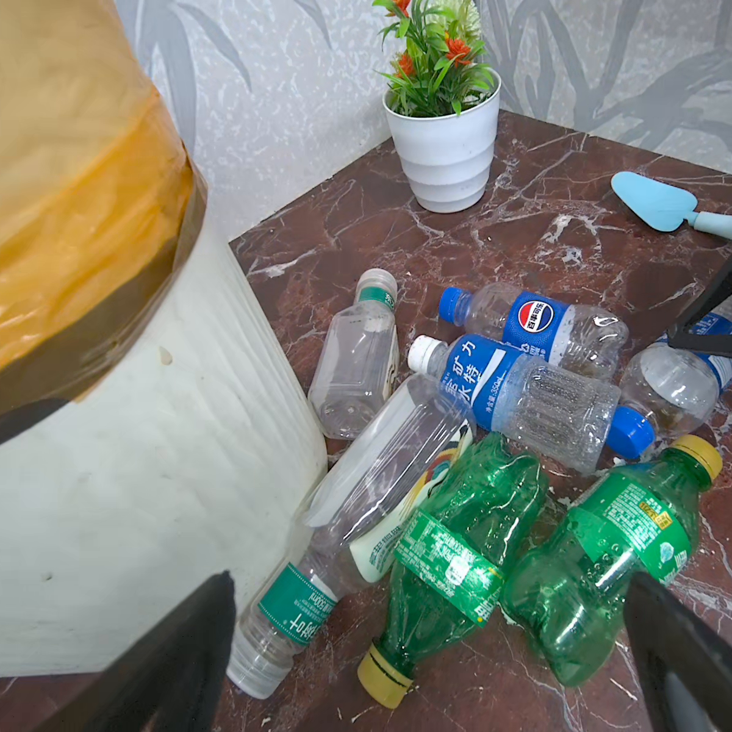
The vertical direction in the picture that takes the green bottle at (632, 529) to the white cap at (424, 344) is up.
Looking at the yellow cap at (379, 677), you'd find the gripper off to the right in this shot.
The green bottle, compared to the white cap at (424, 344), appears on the right side in the image.
